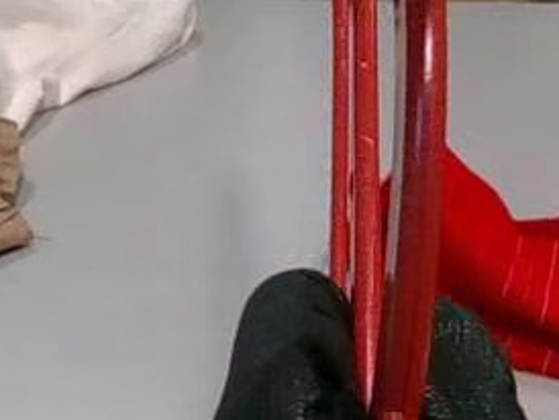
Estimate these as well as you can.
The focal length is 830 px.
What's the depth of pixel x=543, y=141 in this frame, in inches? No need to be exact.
16

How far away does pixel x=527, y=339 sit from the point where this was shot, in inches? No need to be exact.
10

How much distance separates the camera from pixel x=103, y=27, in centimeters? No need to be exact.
56

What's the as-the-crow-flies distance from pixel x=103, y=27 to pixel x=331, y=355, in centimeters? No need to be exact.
52

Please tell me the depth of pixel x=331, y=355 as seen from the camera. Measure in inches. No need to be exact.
3

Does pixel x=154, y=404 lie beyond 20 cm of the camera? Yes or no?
Yes

